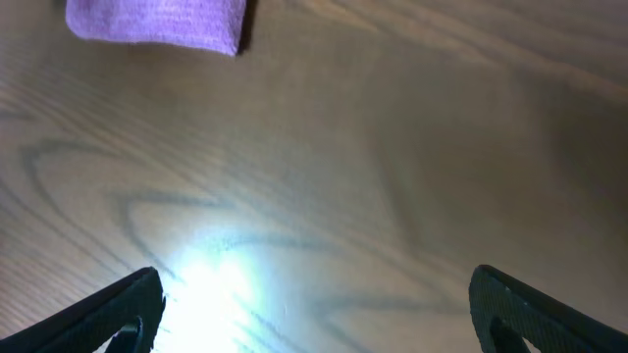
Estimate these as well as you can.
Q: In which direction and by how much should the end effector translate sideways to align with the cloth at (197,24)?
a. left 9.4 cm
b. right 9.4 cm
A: a
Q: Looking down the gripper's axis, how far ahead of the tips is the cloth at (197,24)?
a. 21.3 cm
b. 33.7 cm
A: a
